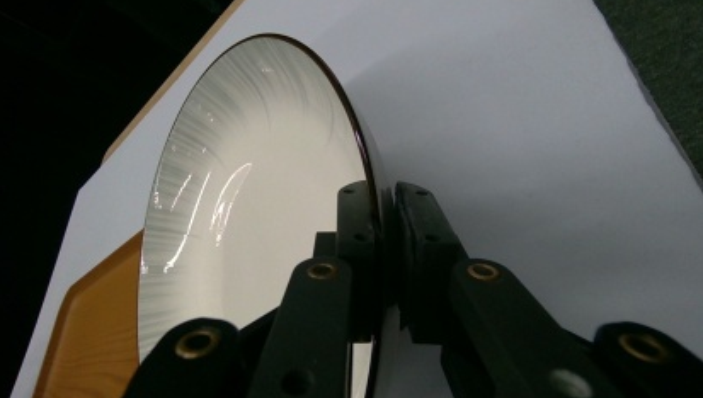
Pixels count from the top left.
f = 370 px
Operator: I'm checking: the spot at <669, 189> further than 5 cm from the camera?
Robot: Yes
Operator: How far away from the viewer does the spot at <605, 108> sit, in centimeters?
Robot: 11.8 cm
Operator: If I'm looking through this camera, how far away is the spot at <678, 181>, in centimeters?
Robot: 10.1 cm
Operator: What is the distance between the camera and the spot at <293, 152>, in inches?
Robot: 6.6 in
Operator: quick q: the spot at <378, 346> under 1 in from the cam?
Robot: No
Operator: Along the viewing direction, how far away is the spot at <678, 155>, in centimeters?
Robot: 10.3 cm
